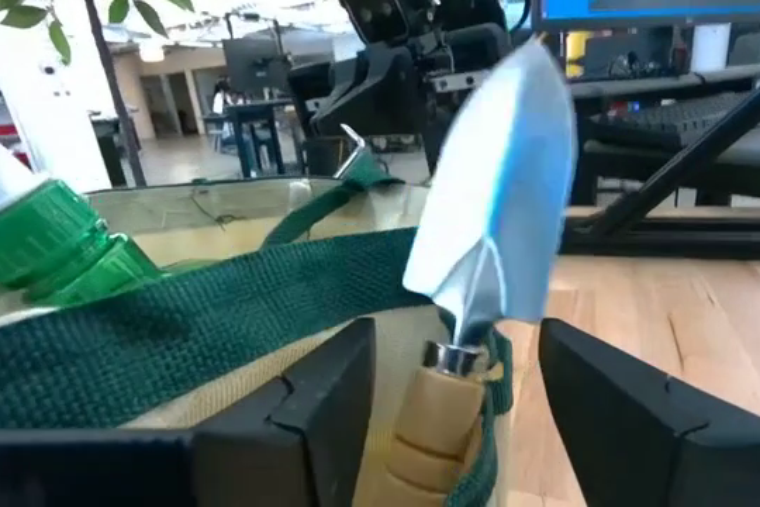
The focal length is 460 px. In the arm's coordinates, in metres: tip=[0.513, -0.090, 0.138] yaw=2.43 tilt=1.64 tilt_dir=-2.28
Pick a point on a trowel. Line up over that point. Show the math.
Trowel: pixel (496, 211)
Going straight down, the gripper lands at: (460, 337)
Offset right in the image ≈ 0.007 m
Offset up in the image ≈ -0.006 m (as if seen from straight overhead; perspective puts the point's pixel above the landing spot)
Image right, in the arm's axes = (cos(yaw), sin(yaw)) = (cos(2.43), sin(2.43)) = (-0.757, 0.653)
Image up, in the arm's axes = (-sin(yaw), cos(yaw)) = (-0.653, -0.757)
Move = offset right × image right + offset up × image up = 0.007 × (-0.757, 0.653) + (-0.006) × (-0.653, -0.757) = (-0.001, 0.009) m
Target = tip + move = (0.513, -0.090) + (-0.001, 0.009) = (0.512, -0.081) m
Distance to move = √((-0.001)² + 0.009²) = 0.009 m
Lined up already (within 0.02 m)? 0.009 < 0.02, so yes
